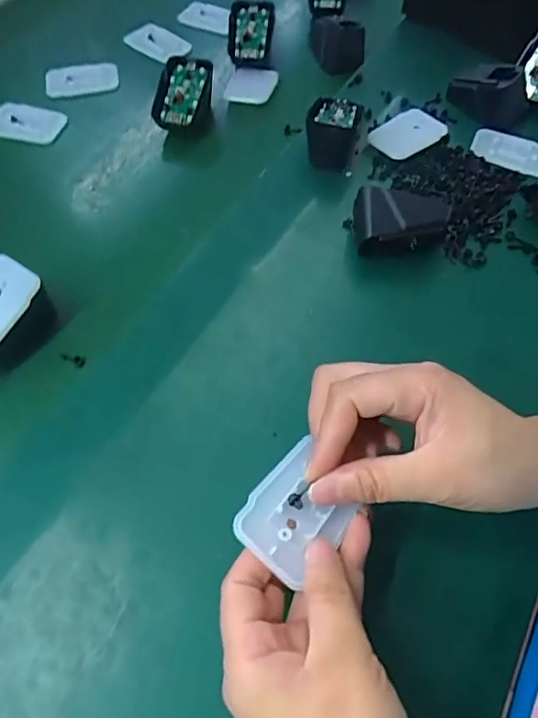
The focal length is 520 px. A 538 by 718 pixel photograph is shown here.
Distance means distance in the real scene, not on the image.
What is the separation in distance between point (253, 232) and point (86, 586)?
28.0cm

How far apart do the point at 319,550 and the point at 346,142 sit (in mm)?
317

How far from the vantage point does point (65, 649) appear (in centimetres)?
26.0

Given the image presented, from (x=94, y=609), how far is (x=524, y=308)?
0.35 meters

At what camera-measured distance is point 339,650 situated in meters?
0.18

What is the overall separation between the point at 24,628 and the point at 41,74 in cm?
48.7

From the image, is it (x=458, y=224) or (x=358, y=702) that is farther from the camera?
(x=458, y=224)

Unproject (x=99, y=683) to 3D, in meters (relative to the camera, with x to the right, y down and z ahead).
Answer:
(-0.082, 0.158, 0.252)

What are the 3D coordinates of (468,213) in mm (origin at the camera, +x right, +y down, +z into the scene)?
(160, -117, 416)

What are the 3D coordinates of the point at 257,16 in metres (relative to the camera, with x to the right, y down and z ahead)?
(-0.011, -0.339, 0.514)

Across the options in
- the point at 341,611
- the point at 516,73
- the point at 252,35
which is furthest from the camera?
the point at 252,35

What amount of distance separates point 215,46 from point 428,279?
347 mm

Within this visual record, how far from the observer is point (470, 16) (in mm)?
660

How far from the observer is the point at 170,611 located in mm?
277

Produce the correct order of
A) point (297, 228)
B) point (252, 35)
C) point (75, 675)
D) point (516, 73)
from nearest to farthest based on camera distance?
point (75, 675)
point (297, 228)
point (516, 73)
point (252, 35)

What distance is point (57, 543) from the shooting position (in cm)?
28.8

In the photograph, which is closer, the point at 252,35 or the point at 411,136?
the point at 411,136

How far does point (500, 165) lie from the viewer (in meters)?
0.46

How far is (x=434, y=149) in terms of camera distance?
45.1cm

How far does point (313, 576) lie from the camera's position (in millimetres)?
215

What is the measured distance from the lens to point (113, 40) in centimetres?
54.6

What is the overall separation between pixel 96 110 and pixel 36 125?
6.1cm

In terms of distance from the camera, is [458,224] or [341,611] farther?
[458,224]
